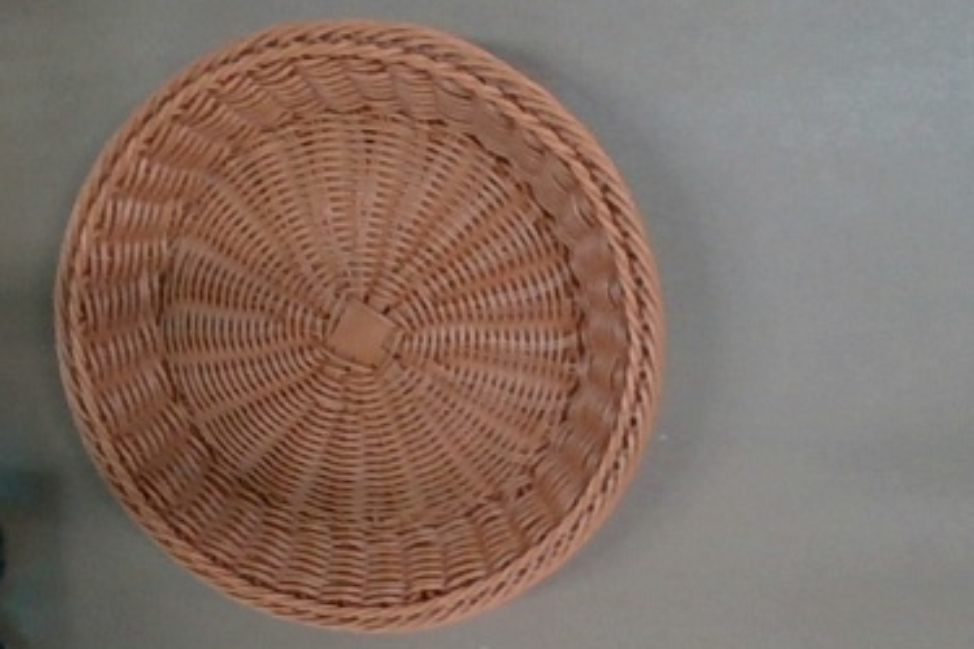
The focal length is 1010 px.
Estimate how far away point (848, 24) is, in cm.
46.0
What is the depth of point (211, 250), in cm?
51.4
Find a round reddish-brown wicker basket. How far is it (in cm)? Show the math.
Position in the image: (357, 294)
Endpoints: (142, 106), (581, 545)
Apparent size = √((581 - 142)² + (545 - 106)²) = 621 px
Real size ≈ 28.9 cm
Distance from the camera = focal length × real size / apparent size = 1010 × 28.9 / 621 = 47.0 cm
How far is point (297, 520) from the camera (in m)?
0.550
